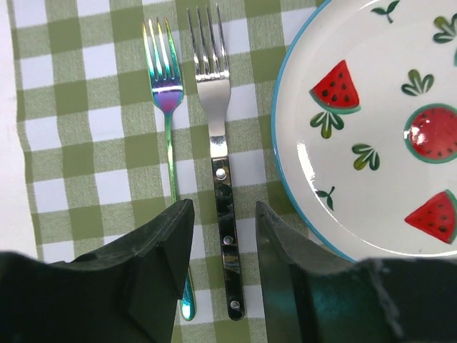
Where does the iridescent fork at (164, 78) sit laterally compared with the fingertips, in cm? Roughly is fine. left: 5
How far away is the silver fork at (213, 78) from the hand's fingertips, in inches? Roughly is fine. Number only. 4
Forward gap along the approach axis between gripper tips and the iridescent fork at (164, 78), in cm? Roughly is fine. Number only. 10
